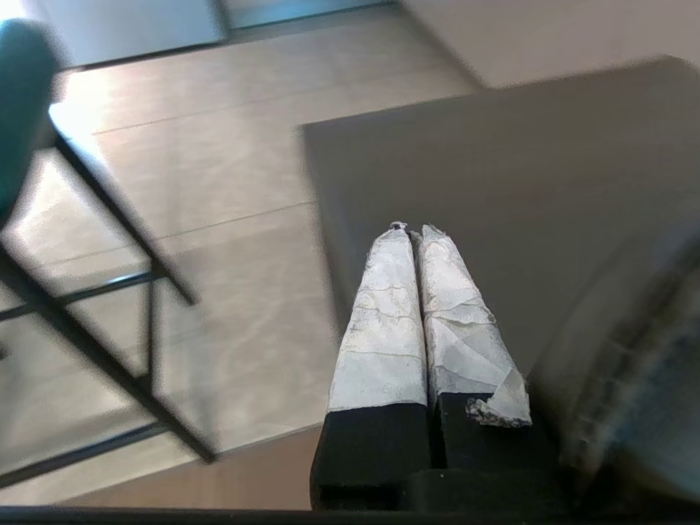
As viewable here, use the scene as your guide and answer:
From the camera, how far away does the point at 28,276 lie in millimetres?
531

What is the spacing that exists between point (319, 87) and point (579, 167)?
1.51m

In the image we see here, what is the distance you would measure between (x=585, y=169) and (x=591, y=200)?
1.64 inches

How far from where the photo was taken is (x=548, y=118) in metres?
0.43

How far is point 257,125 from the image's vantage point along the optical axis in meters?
1.59

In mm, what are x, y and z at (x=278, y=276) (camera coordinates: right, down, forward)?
(-166, 34, 1126)

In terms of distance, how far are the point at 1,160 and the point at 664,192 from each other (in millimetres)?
569

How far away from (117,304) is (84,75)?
4.294 feet

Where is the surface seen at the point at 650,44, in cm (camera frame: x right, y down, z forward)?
(53.6, -38.9, 81.2)

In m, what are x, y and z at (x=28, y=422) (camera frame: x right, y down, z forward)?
(-0.612, 0.306, 0.914)

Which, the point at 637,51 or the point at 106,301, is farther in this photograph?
the point at 106,301

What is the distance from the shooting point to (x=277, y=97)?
1.71 m

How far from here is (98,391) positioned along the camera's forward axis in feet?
3.12

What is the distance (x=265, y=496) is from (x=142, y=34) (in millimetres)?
1885

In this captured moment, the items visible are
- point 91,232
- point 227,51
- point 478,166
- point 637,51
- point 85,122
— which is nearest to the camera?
point 478,166

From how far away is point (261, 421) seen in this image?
88.3cm

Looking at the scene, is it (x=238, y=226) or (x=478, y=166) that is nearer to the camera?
(x=478, y=166)

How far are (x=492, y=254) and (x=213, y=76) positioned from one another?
5.960 ft

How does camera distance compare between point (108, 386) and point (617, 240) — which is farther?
point (108, 386)

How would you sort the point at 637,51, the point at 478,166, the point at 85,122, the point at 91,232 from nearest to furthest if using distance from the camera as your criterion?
the point at 478,166, the point at 637,51, the point at 91,232, the point at 85,122

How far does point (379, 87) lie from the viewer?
1.71 meters

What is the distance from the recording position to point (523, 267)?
299 millimetres

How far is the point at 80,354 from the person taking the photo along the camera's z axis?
608 mm
